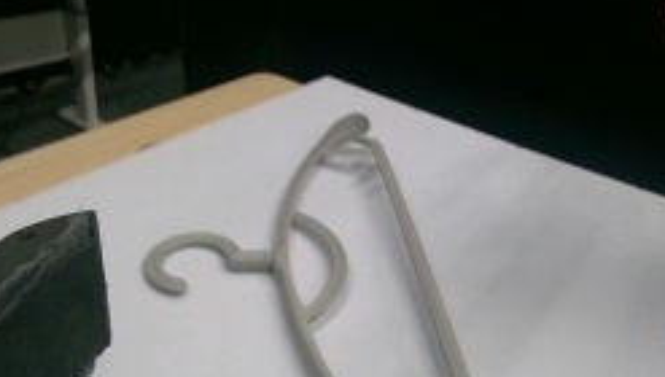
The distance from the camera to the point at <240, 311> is 37 cm.
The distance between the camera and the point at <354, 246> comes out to 44 cm.
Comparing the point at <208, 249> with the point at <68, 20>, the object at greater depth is the point at <68, 20>.
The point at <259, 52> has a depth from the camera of 151 cm.
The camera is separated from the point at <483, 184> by 54 cm.
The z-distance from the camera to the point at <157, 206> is 46 cm.
